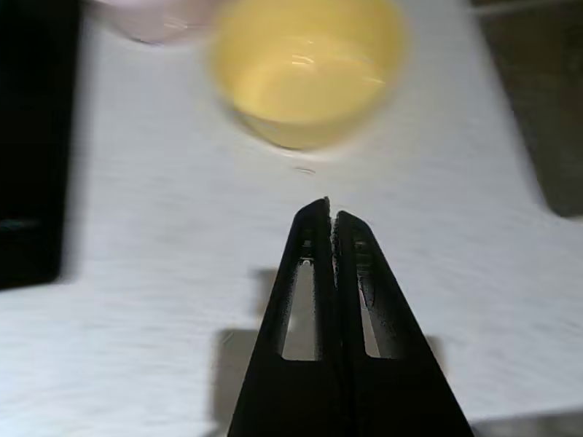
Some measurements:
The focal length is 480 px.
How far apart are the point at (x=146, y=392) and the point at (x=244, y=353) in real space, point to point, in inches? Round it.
2 in
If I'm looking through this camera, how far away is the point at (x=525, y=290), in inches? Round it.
10 in
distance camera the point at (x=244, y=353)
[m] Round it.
0.26 m
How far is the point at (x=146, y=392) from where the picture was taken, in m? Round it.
0.25 m
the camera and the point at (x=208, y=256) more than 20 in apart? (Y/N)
N
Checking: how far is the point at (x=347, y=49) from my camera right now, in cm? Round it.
33 cm
